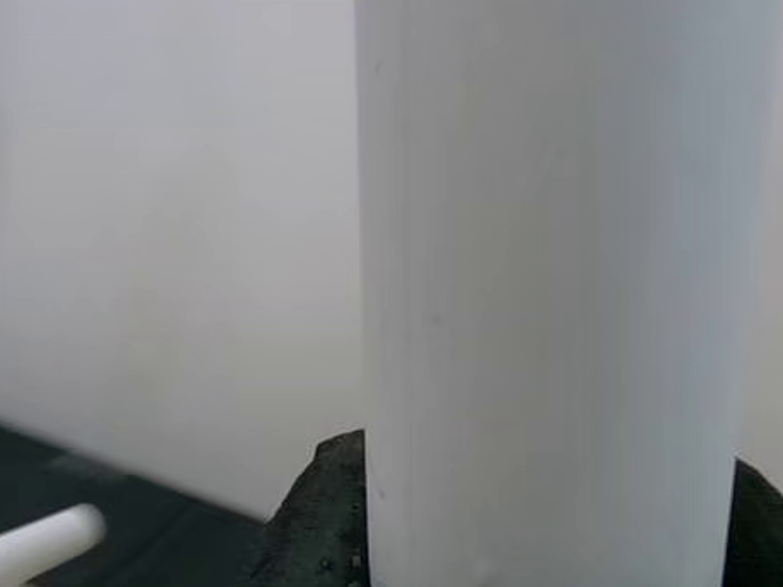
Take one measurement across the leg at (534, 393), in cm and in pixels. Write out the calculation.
True span ≈ 3.3 cm
Edge pixels: (366, 393), (737, 393)
Span in pixels = 737 - 366 = 371 px
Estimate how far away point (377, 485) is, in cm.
6.3
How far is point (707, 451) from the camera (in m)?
0.060
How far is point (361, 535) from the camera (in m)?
0.068
